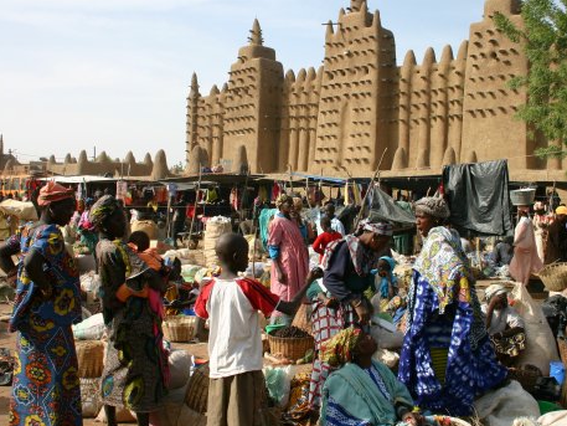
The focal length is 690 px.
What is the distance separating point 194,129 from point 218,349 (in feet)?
134

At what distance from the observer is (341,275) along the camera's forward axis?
4631 mm

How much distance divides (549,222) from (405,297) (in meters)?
4.80

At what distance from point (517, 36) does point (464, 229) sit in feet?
30.8

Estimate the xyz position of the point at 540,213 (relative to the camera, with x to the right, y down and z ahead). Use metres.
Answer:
(4.70, 0.00, 12.48)

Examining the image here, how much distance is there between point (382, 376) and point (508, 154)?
852 inches

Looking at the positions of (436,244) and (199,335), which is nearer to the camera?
(436,244)

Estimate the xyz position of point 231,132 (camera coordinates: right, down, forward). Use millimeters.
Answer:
(-2976, -4618, 39440)

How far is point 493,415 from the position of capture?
13.6ft

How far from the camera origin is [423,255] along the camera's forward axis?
13.2ft

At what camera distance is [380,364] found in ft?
13.6

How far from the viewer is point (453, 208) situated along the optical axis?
11727 millimetres

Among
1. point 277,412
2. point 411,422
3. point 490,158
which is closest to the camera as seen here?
point 411,422

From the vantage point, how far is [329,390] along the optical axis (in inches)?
157

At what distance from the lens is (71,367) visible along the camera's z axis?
4114mm

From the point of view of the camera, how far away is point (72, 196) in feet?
14.1

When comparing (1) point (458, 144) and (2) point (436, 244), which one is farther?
(1) point (458, 144)

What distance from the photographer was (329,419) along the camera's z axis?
3.98 meters

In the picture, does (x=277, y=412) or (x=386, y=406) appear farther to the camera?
(x=277, y=412)

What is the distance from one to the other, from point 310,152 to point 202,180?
14742mm

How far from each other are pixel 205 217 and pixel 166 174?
10922 mm

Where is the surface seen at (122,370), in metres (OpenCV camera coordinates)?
(-0.99, 0.97, 4.29)

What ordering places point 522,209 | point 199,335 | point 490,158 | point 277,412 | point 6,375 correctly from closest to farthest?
point 277,412
point 6,375
point 199,335
point 522,209
point 490,158
